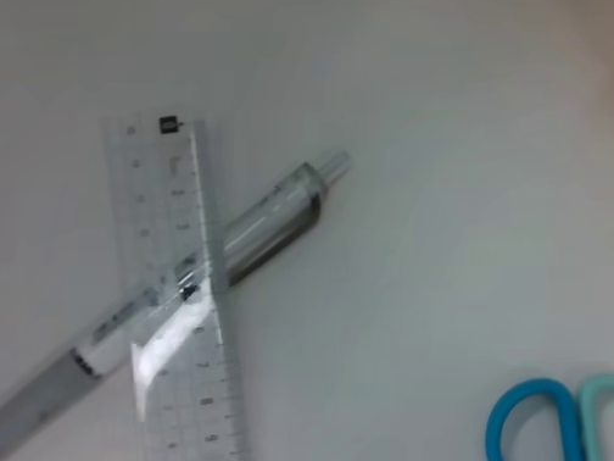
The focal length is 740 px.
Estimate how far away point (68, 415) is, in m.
0.21
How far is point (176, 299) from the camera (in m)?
0.21
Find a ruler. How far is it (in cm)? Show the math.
Location: (185, 359)
Endpoints: (126, 334), (225, 321)
Size in the image = sqrt((225 - 126)^2 + (334 - 321)^2) = 100 px
True size ≈ 2.8 cm
Distance from the camera = focal length * true size / size in the image = 740 * 2.8 / 100 = 20.7 cm
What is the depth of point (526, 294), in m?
0.22
